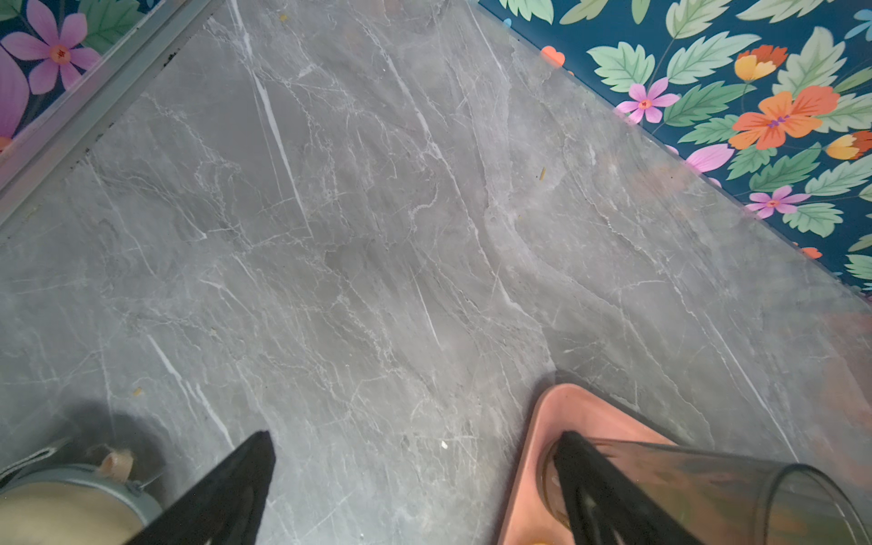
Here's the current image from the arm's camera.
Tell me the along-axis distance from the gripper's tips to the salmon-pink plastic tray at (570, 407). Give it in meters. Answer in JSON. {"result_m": 0.122}
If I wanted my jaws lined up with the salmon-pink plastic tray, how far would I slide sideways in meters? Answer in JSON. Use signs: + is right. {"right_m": 0.127}
